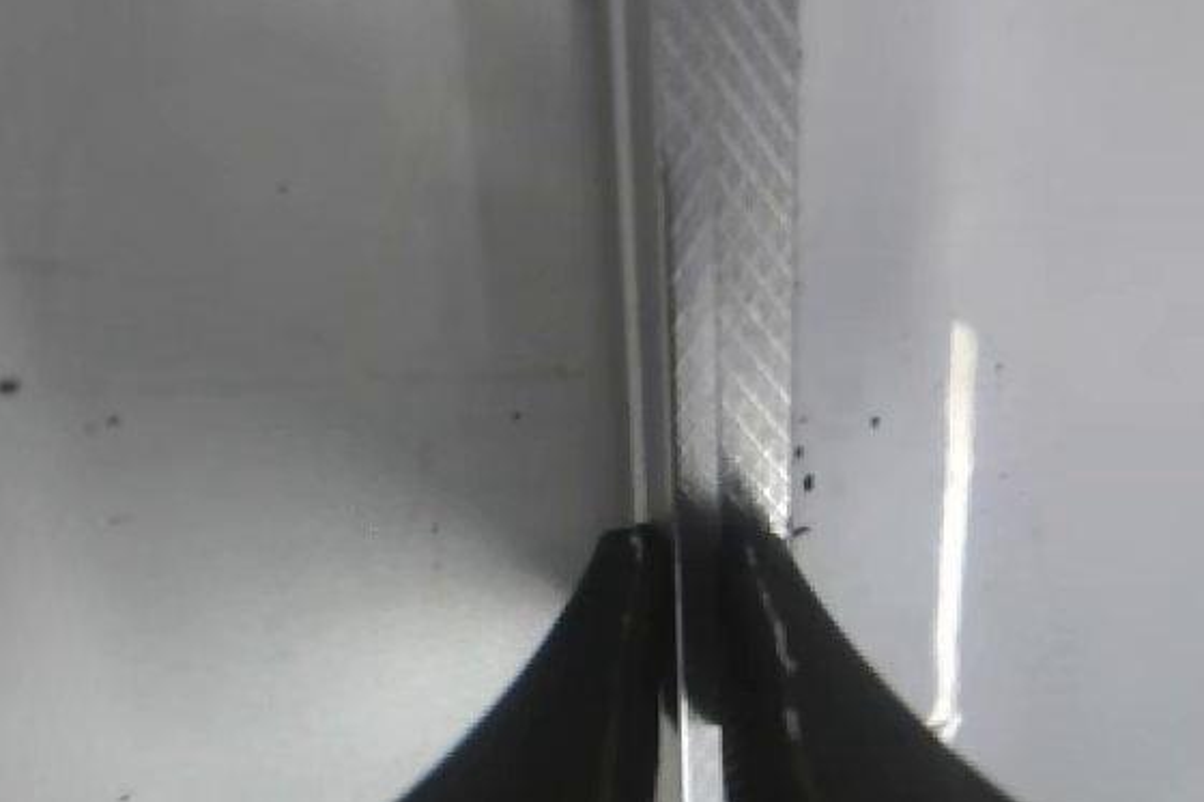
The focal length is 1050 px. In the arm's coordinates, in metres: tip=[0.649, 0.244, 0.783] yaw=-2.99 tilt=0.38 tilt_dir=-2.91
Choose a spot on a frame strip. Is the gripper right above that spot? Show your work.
Frame strip: at (727, 175)
Spot straight below the gripper: (649, 576)
Gap right in the picture ≈ 0.007 m
Gap up in the picture ≈ 0.050 m
Picture right, in the arm's axes = (cos(yaw), sin(yaw)) = (cos(-2.99), sin(-2.99)) = (-0.989, -0.151)
Picture up, in the arm's axes = (-sin(yaw), cos(yaw)) = (0.151, -0.989)
Move = gap right * picture right + gap up * picture up = 0.007 * (-0.989, -0.151) + 0.050 * (0.151, -0.989) = (0.001, -0.051) m
Goal = tip + move = (0.649, 0.244) + (0.001, -0.051) = (0.650, 0.193) m
Length of the move = sqrt(0.001^2 + (-0.051)^2) = 0.051 m
Lined up (within 0.02 m)? 0.051 >= 0.02, so no
